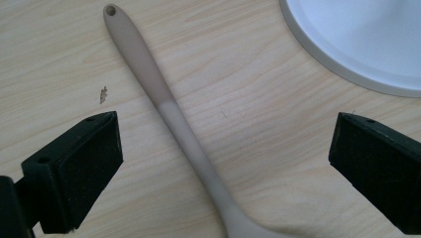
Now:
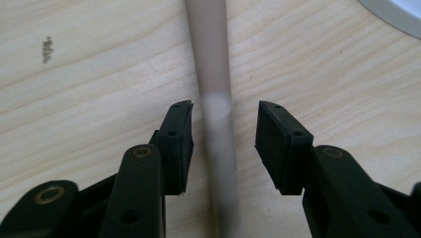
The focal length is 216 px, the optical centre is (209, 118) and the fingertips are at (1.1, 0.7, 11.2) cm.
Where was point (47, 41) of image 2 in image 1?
[103, 89]
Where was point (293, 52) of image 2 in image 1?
[275, 97]
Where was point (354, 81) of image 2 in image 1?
[322, 118]
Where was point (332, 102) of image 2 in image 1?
[305, 133]
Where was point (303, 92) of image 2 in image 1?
[283, 125]
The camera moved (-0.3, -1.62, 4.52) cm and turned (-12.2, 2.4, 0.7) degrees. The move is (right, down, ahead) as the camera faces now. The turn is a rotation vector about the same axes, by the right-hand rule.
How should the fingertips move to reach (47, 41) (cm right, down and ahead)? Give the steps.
Same point in image 1: (103, 89)
Lens distortion: small
Without the rotation = (103, 89) rotated by (12.2, -2.4, -0.7) degrees = (85, 40)
Shift in x = 85 - 47 = 38 px
Pixels from centre = 85 - 209 = -124 px
Depth = (focal length × move right - pixels from centre × move ahead) / shift = (216 × (-0.3) - (-124) × 4.52) / 38 = (-64.8 - (-560.48)) / 38 = 495.68 / 38 = 13.0 cm
Right of the camera ≈ -9.9 cm
Down from the camera ≈ -4.7 cm
Offset = (right, down, depth) - fingertips = (-9.9, -4.7, 13.0) - (1.1, 0.7, 11.2) = (-11.0, -5.4, 1.8) cm
If I closed now, would that point be between the fingertips? no
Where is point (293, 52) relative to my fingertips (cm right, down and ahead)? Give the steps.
Same point in image 1: (275, 97)
Lens distortion: small
Without the rotation = (275, 97) rotated by (12.2, -2.4, -0.7) degrees = (267, 49)
Shift in x = 267 - 293 = -26 px
Pixels from centre = 267 - 209 = 58 px
Depth = (focal length × move right - pixels from centre × move ahead) / shift = (216 × (-0.3) - 58 × 4.52) / (-26) = (-64.8 - 262.16) / (-26) = -326.96 / (-26) = 12.6 cm
Right of the camera = (x - centre x) × depth / focal length = (293 - 209) × 12.6 / 216 = 4.9 cm
Down from the camera = (y - centre y) × depth / focal length = (52 - 118) × 12.6 / 216 = -3.9 cm
Offset = (right, down, depth) - fingertips = (4.9, -3.9, 12.6) - (1.1, 0.7, 11.2) = (3.8, -4.6, 1.4) cm
If I closed now, would that point be between the fingertips? no
